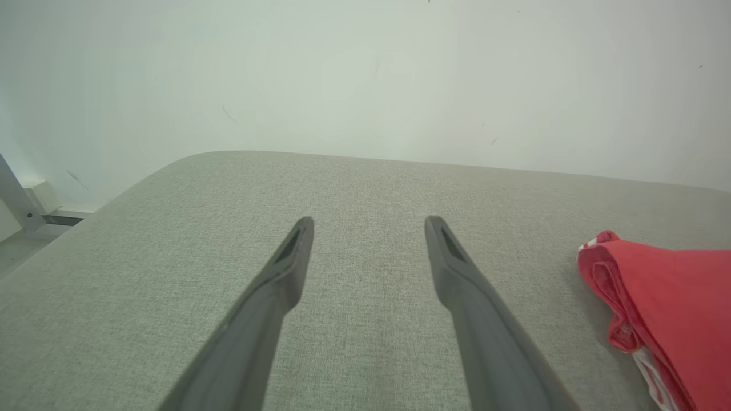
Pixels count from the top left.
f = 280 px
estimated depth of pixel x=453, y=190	358 millimeters.
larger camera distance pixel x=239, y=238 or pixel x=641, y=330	Pixel x=239, y=238.
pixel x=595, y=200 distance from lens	362 millimeters.
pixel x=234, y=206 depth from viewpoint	308 millimeters.
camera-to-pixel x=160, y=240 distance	261 millimeters.
